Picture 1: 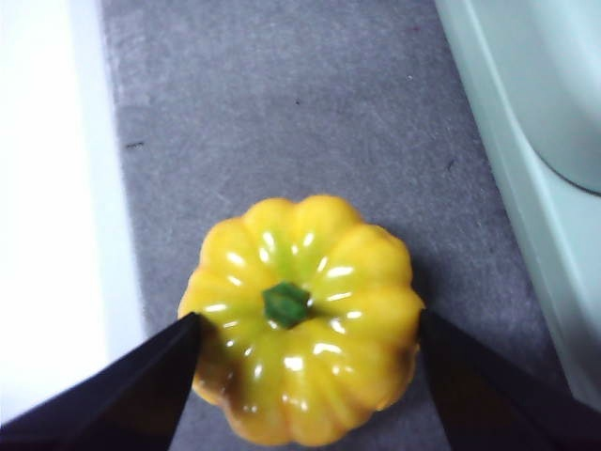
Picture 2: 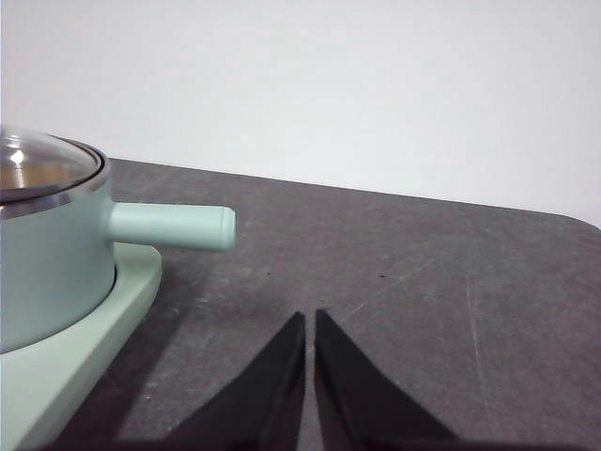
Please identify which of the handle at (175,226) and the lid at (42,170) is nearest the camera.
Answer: handle
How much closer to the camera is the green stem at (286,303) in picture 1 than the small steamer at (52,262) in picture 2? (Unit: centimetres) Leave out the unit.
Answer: 12.6
